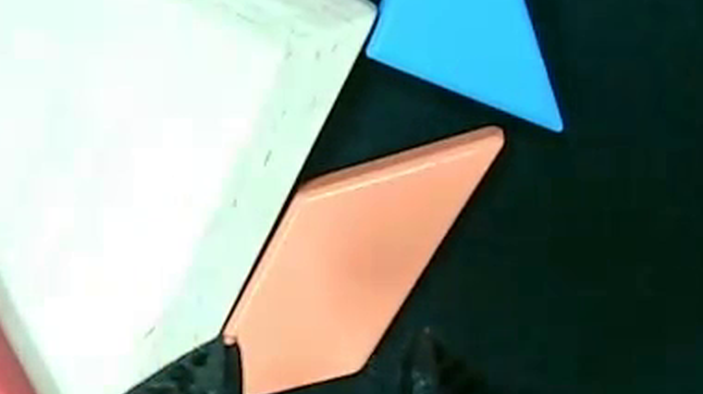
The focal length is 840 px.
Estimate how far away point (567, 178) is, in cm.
14.6
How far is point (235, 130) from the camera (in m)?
0.141
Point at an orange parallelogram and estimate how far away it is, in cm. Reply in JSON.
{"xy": [357, 258], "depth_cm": 14.6}
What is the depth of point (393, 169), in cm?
13.9
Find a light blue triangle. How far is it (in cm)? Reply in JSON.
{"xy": [468, 8], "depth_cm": 12.6}
